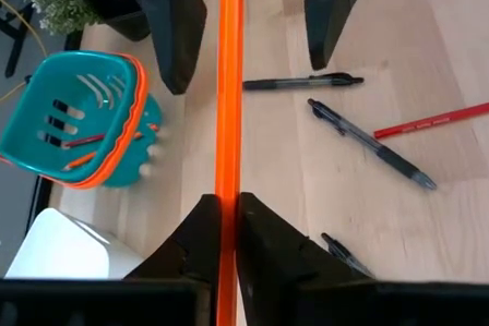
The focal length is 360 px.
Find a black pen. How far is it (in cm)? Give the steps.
Position in the image: (324, 111)
Endpoints: (307, 102), (435, 188)
Apparent span = sqrt((435 - 307)^2 + (188 - 102)^2) = 154 px
True span: about 13.8 cm
Depth = focal length * true span / apparent span = 360 * 13.8 / 154 = 32.3 cm
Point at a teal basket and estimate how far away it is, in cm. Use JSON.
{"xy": [76, 100], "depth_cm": 56.7}
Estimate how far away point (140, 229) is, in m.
0.43
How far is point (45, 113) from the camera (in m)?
0.54
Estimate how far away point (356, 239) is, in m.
0.30
